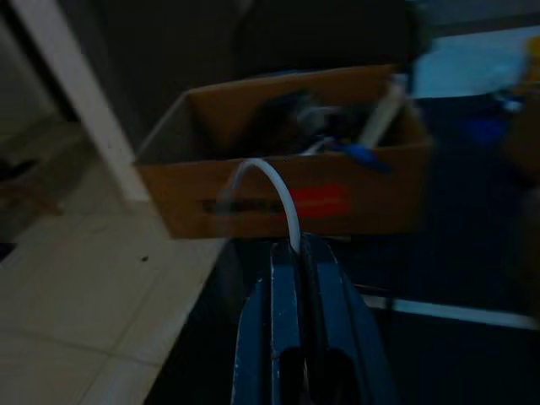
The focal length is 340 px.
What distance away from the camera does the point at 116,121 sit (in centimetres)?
118.3

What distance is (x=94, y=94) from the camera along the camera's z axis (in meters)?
1.128

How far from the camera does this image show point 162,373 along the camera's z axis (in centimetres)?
87.1

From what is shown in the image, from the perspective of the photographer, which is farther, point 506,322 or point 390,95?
point 506,322

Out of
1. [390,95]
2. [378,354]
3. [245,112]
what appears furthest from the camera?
[245,112]

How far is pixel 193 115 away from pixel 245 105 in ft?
0.419

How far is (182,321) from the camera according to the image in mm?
984

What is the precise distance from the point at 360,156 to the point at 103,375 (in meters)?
0.894

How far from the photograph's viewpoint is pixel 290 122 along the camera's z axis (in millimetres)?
629

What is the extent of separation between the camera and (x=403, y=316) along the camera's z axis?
851 mm

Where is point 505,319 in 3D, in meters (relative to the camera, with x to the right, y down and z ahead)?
(0.558, 0.285, 0.804)

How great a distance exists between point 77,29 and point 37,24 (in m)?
0.108

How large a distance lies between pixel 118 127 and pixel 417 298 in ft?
3.561

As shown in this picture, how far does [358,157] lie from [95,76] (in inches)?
38.78

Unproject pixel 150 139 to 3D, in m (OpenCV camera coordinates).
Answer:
(-0.220, -0.109, 0.637)

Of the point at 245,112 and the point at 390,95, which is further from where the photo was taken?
the point at 245,112

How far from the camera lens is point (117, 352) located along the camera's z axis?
3.123ft

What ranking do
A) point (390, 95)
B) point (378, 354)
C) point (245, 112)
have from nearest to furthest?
point (378, 354) < point (390, 95) < point (245, 112)

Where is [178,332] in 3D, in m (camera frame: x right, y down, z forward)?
(-0.252, 0.375, 0.955)

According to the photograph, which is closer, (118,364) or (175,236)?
(175,236)

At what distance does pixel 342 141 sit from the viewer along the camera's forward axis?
24.43 inches

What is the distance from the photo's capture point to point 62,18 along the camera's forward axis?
98.3cm

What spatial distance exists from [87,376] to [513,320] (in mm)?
1082
